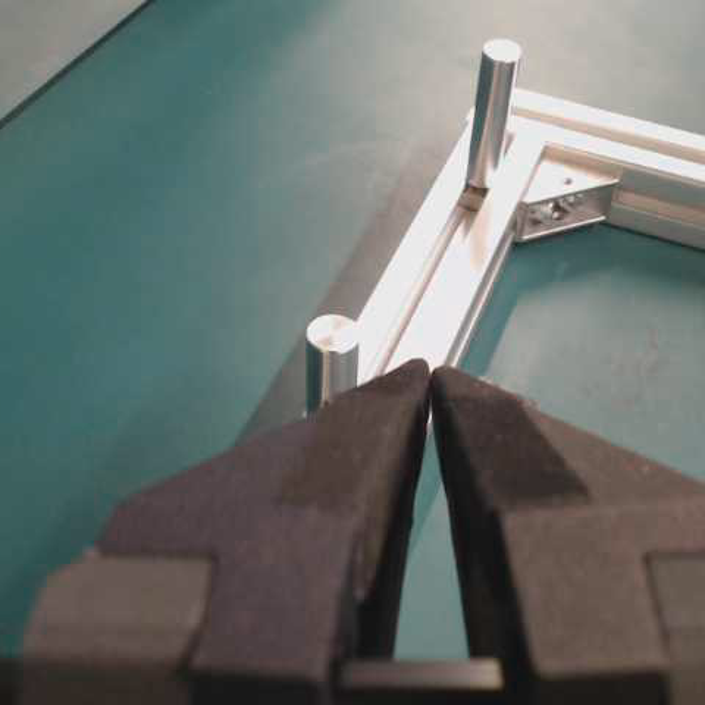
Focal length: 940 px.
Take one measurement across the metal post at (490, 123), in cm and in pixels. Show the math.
Real span ≈ 5.4 cm
Edge pixels: (480, 189), (503, 41)
Apparent span = √((503 - 480)² + (189 - 41)²) = 150 px
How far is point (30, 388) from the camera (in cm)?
29.2
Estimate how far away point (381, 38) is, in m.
0.459
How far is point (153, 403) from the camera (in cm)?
29.1
